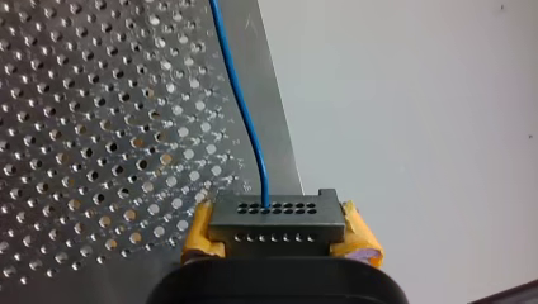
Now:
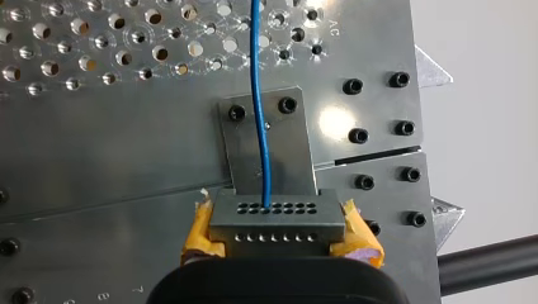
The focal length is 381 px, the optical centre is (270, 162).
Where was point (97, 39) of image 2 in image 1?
[92, 235]
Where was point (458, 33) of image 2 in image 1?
[343, 188]
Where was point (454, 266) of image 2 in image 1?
out of view
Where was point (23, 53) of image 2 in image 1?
[43, 251]
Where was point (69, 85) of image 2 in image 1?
[74, 267]
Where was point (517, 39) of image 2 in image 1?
[385, 186]
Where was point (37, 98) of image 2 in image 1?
[53, 279]
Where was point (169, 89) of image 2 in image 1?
[142, 261]
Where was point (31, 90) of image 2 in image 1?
[49, 274]
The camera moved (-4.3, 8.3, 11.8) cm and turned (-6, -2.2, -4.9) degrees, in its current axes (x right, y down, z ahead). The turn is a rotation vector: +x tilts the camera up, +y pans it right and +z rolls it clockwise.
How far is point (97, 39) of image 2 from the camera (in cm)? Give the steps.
Same point in image 1: (92, 235)
Lens distortion: small
Without the rotation = (92, 235) rotated by (6, 2.2, 4.9) degrees = (108, 179)
Disparity in y = 179 - 39 = 140 px
Pixels from centre = 179 - 162 = 17 px
Depth = (focal length × move down - pixels from centre × move ahead) / disparity = (381 × 8.3 - 17 × 11.8) / 140 = (3162.3 - 200.6) / 140 = 2961.7 / 140 = 21.2 cm
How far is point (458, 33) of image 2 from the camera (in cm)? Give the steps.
Same point in image 1: (343, 188)
Lens distortion: small
Without the rotation = (343, 188) rotated by (6, 2.2, 4.9) degrees = (357, 155)
Disparity in y = 155 - 33 = 122 px
Pixels from centre = 155 - 162 = -7 px
Depth = (focal length × move down - pixels from centre × move ahead) / disparity = (381 × 8.3 - (-7) × 11.8) / 122 = (3162.3 - (-82.6)) / 122 = 3244.9 / 122 = 26.6 cm
